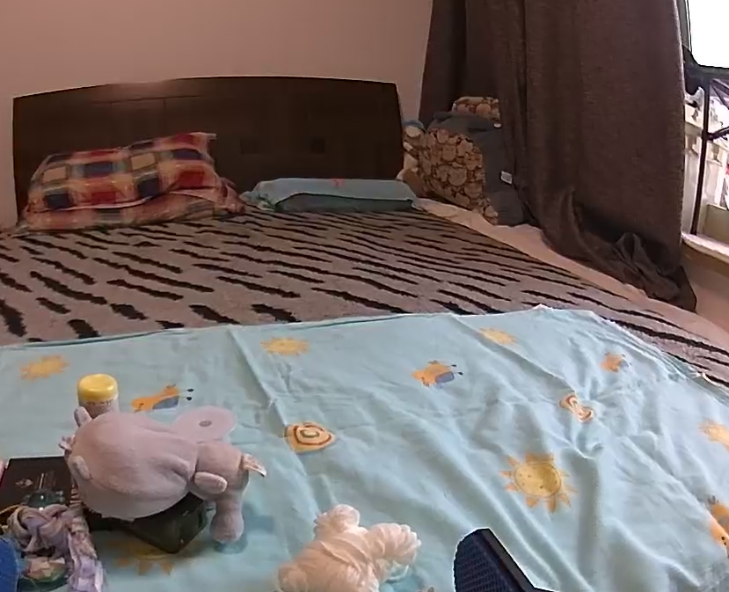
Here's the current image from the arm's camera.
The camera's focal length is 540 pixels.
**How much larger is the depth of the spot at (63, 266) than that of the spot at (228, 382)?**
about 54 cm

**How much distance lies between the spot at (512, 346) and the spot at (228, 382), point to point?**
about 37 cm

**Quick one: the spot at (73, 157) or the spot at (573, 453), which is farther out from the camera?**
the spot at (73, 157)

**The spot at (156, 581) is how far from the camera?**
about 26 cm

**Report the depth value at the spot at (512, 346).**
about 68 cm

**dist the spot at (70, 139) to the spot at (73, 157)?**
about 16 cm

**what depth is the spot at (70, 139) at**
about 170 cm

